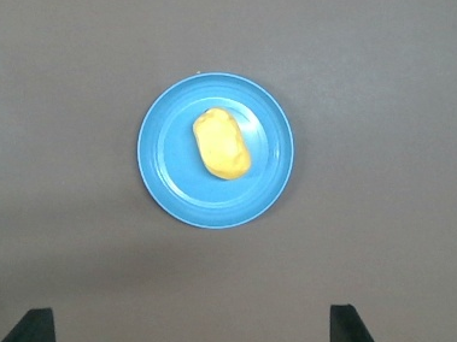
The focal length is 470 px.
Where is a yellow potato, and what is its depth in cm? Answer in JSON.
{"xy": [224, 153], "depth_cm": 56.2}
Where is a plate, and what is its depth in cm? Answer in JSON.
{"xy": [200, 199], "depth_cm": 60.7}
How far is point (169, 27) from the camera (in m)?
0.610
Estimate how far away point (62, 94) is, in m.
0.612
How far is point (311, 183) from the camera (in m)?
0.614
